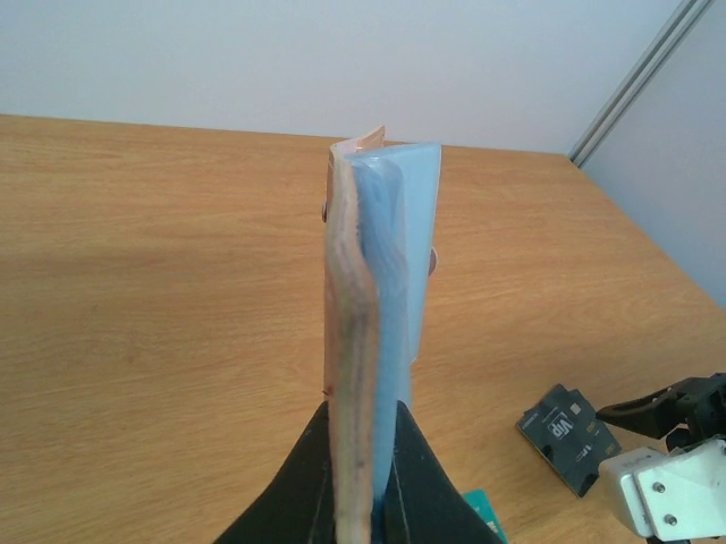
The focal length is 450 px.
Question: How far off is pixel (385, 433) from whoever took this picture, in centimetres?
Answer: Roughly 7 cm.

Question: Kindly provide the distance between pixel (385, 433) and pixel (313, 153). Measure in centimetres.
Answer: Roughly 57 cm.

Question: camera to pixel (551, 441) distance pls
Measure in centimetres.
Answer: Roughly 40 cm.

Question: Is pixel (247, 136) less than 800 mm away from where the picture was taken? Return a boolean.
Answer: True

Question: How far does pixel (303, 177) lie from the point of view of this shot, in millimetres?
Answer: Roughly 563 mm.

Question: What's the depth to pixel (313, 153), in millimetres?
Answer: Roughly 608 mm.

